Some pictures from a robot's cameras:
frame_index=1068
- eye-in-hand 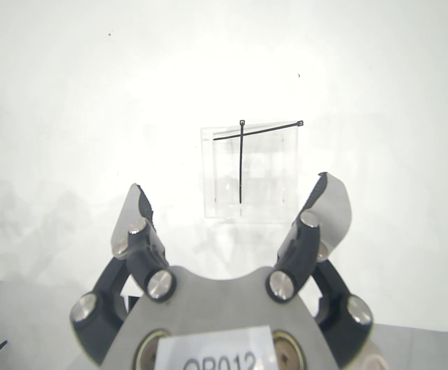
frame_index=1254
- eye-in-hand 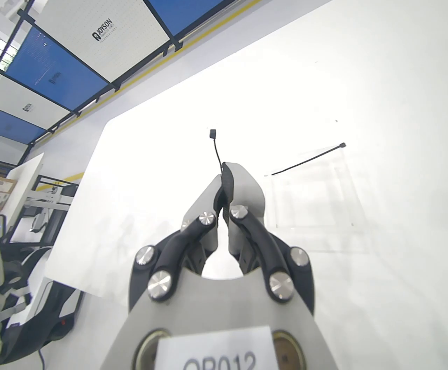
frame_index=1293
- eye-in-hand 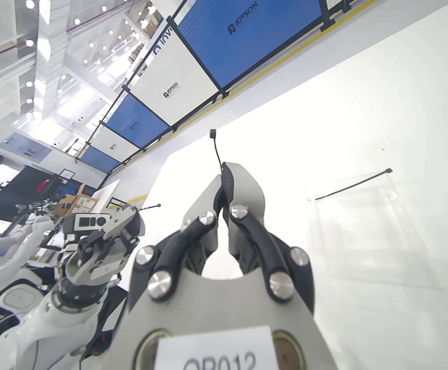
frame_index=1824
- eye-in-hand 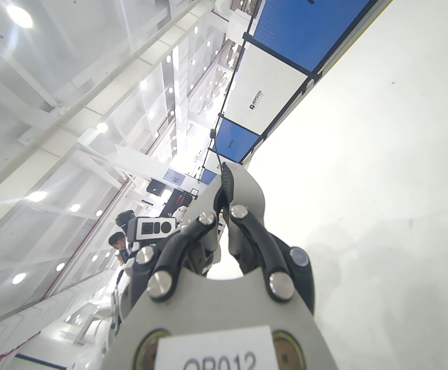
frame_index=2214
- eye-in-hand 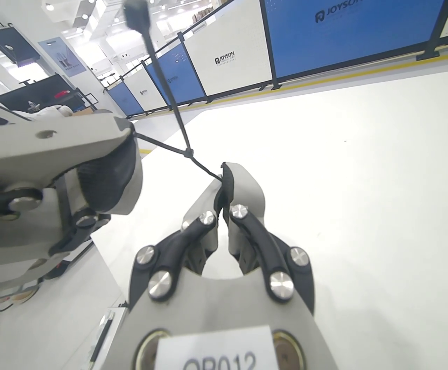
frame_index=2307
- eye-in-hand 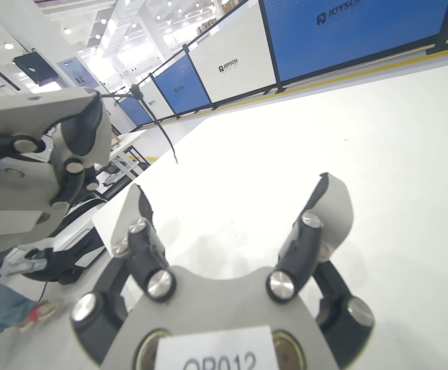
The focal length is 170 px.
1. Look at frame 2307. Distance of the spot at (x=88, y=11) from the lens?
425.7 cm
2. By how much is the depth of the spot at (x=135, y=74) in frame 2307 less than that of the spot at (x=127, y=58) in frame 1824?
108.4 cm
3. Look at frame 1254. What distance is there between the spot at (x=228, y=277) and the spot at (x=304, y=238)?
12.2 cm
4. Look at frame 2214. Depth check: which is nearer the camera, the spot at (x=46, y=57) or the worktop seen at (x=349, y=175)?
the worktop seen at (x=349, y=175)
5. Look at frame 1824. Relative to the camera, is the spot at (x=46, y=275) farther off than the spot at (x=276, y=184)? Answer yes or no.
yes
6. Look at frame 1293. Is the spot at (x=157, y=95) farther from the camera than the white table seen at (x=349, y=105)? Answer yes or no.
yes
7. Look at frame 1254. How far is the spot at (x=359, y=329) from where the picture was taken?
15.4 cm
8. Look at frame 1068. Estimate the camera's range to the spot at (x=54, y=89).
22.2 cm
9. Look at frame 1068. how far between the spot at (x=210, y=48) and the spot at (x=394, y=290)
35.6 cm
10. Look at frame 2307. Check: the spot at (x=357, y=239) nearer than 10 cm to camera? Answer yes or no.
no
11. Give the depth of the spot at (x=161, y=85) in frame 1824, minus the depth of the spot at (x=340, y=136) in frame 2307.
727.7 cm
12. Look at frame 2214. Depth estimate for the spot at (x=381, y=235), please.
16.3 cm
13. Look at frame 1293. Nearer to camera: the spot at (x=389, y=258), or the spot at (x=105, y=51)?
the spot at (x=389, y=258)
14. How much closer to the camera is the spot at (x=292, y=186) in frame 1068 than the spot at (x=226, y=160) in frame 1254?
12.0 cm
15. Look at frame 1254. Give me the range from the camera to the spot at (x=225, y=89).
38.6 cm
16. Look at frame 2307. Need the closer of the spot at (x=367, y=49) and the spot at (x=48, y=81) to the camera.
the spot at (x=367, y=49)
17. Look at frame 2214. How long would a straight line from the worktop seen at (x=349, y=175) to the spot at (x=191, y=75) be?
340.9 cm
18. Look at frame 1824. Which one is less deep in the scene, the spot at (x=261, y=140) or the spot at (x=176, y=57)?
the spot at (x=261, y=140)
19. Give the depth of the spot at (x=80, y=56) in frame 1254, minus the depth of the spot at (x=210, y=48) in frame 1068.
203.1 cm
